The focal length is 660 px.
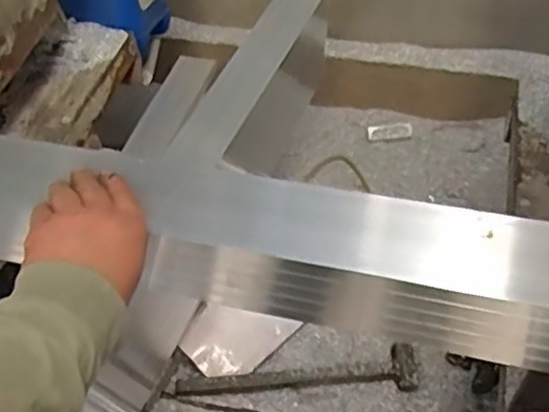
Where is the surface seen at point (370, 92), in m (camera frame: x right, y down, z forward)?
(0.266, -0.317, 1.830)

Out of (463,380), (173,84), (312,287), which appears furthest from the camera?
(312,287)

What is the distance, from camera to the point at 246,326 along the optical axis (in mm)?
1066

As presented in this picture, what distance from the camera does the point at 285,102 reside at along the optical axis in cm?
114.3

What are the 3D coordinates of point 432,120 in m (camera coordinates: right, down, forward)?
(0.437, -0.236, 1.828)

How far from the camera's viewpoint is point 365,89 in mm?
1835

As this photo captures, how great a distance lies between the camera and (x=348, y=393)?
1020 millimetres

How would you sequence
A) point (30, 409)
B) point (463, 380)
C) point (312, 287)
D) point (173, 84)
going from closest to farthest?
1. point (30, 409)
2. point (463, 380)
3. point (173, 84)
4. point (312, 287)

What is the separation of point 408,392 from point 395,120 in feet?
3.235

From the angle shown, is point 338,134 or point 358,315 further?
point 338,134

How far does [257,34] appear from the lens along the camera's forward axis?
110.0 cm

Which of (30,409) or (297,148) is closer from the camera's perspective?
(30,409)

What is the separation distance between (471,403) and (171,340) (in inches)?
18.05

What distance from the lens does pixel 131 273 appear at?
51.1 cm

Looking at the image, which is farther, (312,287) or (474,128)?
(474,128)

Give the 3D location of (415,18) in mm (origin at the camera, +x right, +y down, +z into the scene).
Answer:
(369, -491, 1719)

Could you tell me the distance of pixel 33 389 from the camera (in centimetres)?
36.9

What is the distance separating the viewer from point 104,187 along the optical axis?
0.565 metres

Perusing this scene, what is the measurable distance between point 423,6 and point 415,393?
3.486ft

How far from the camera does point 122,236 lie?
0.512 metres

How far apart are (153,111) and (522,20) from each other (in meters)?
0.979

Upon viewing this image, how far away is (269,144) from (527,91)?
1.476 ft

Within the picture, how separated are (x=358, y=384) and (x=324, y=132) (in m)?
0.957
